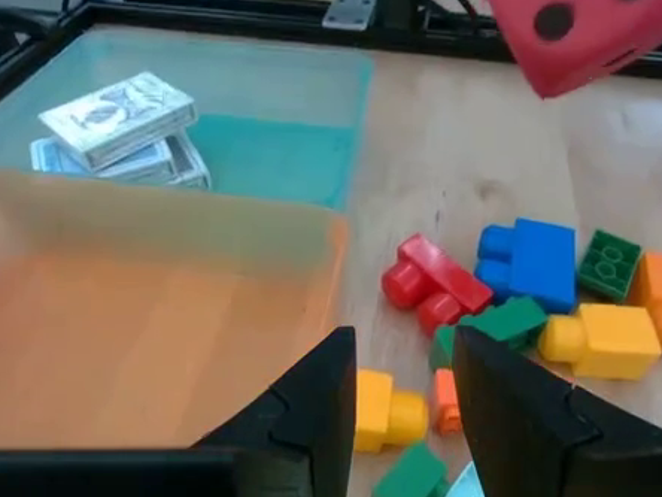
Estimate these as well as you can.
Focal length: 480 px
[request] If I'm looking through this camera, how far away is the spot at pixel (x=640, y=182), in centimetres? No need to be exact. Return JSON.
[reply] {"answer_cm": 38}
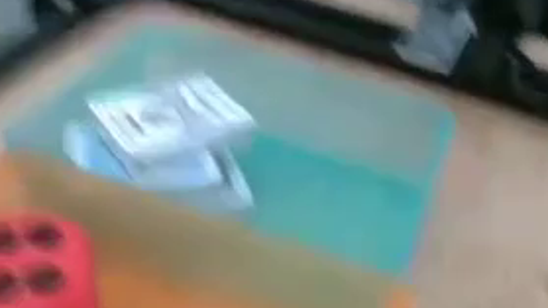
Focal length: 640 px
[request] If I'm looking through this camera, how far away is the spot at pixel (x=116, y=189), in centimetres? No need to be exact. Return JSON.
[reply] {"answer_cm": 36}
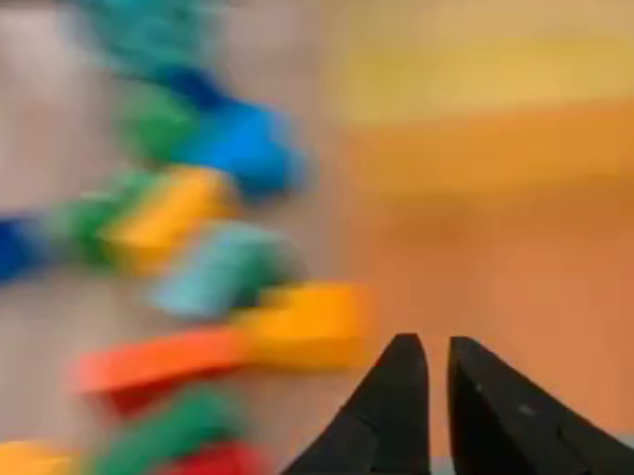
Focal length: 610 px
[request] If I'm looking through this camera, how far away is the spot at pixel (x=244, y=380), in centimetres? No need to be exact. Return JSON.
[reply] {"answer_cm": 30}
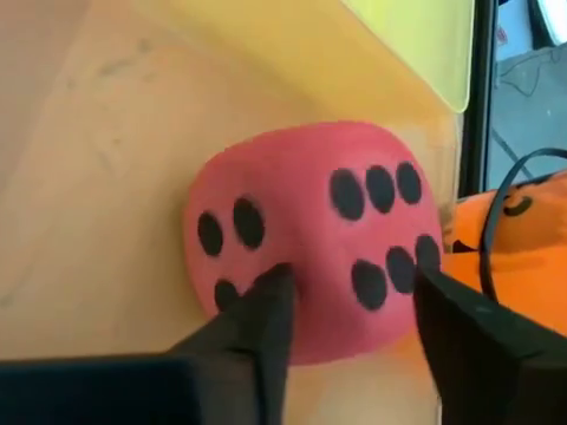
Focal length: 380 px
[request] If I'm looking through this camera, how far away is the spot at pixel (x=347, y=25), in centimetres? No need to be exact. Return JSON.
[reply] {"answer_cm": 16}
